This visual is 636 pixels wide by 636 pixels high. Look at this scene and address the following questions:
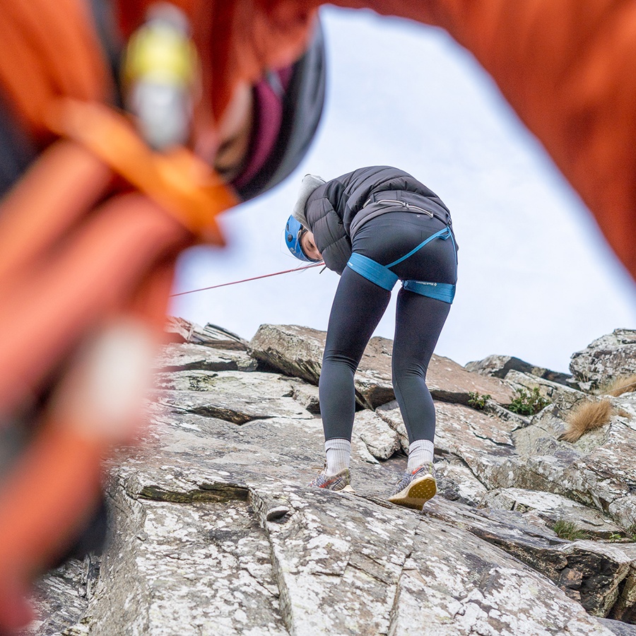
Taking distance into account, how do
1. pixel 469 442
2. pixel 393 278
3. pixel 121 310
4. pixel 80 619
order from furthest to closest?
pixel 469 442, pixel 393 278, pixel 80 619, pixel 121 310

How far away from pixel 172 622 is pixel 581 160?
170 cm

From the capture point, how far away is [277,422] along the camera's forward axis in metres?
5.82

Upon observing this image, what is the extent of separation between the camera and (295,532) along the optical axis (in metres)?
2.23

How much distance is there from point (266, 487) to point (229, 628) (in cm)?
88

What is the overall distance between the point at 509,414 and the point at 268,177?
7375 mm

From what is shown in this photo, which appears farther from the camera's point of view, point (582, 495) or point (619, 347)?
point (619, 347)

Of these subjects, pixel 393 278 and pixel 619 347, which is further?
pixel 619 347

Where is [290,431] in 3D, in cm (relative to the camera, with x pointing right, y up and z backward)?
(-27, -112, -561)

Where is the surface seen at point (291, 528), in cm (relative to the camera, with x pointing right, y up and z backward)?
(-11, -84, -226)

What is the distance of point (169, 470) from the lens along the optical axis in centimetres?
270

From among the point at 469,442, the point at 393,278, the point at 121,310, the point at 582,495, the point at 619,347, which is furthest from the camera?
the point at 619,347

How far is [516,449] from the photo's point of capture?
6.64 m

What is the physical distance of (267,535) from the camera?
2.28 metres

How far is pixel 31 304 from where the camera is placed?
675 mm

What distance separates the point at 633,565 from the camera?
3189 mm

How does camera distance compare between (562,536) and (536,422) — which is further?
(536,422)

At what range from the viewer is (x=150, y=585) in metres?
1.88

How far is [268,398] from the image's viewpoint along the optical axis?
6789 mm

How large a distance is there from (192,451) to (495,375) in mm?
9243

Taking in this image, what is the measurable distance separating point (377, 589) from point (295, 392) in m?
5.20

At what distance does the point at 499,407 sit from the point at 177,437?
16.7ft

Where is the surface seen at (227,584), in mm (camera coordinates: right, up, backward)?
(-312, -915, -1960)
